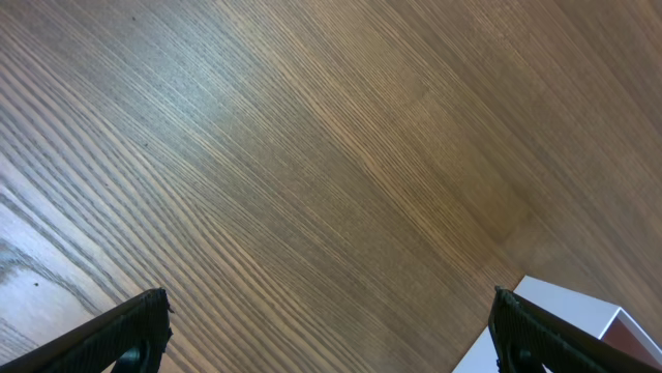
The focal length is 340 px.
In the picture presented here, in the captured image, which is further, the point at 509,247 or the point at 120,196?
the point at 509,247

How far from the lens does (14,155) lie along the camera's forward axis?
24.3 centimetres

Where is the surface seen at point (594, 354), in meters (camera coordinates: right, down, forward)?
(0.048, 0.030, 0.060)

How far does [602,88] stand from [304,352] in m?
0.419

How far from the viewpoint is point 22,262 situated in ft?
0.801

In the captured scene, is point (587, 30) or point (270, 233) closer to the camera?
point (270, 233)

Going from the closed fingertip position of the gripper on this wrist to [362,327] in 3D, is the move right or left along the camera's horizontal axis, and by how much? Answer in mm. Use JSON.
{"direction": "right", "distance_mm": 29}

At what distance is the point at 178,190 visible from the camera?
0.268 metres

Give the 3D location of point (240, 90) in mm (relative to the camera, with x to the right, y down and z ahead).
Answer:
(-76, -80, 280)

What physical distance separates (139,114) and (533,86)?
375mm

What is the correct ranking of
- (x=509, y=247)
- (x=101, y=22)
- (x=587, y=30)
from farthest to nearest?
(x=587, y=30), (x=509, y=247), (x=101, y=22)

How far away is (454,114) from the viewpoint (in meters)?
0.326

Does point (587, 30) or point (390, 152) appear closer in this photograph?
point (390, 152)

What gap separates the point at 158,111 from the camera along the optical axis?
0.265 metres

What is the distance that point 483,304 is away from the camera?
0.331 metres

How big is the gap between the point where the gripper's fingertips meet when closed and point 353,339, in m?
0.231

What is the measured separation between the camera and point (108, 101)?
0.257 m

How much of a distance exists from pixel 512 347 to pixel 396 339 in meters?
0.247

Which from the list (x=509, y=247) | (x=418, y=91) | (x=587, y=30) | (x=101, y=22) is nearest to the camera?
(x=101, y=22)

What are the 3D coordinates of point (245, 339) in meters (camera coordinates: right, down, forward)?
(-0.072, 0.127, 0.280)

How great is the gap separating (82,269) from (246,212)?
0.129 meters

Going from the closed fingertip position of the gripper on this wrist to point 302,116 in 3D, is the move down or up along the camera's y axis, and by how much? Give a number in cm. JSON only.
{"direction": "up", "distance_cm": 9.5}

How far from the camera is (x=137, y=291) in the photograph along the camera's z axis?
26.1 cm

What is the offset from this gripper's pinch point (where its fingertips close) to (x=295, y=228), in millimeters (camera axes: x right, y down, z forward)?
(-30, 2, 194)

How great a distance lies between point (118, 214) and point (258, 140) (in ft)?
0.401

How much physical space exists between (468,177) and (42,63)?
36.7 cm

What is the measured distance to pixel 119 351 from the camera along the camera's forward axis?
0.074 metres
